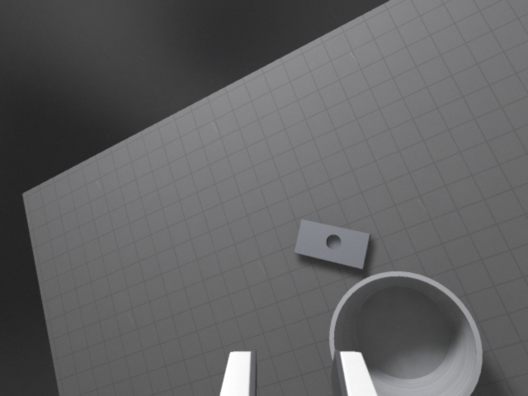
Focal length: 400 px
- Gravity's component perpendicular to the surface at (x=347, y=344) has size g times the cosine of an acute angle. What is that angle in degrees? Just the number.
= 78
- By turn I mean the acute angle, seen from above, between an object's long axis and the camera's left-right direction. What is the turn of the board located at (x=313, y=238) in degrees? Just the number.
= 14
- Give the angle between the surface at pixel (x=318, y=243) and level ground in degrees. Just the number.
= 0
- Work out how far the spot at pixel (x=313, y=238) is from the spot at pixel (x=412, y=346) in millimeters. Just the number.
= 166
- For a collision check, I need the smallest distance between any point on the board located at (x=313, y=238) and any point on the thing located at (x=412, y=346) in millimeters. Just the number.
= 22
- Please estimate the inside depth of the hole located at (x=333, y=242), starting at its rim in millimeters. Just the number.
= 9
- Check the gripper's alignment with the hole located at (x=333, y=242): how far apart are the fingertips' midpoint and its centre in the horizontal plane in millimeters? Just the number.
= 71
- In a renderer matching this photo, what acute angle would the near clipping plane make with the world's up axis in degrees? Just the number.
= 69
